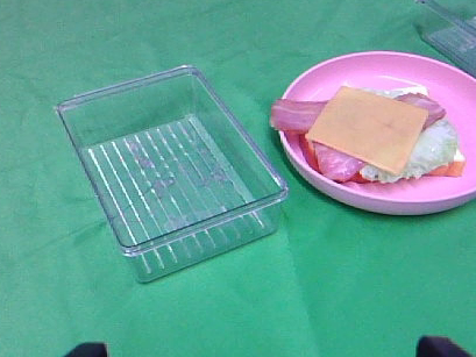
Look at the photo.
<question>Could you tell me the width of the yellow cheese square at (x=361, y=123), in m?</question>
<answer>0.084 m.</answer>
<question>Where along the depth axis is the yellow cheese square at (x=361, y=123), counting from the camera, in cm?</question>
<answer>49.5 cm.</answer>
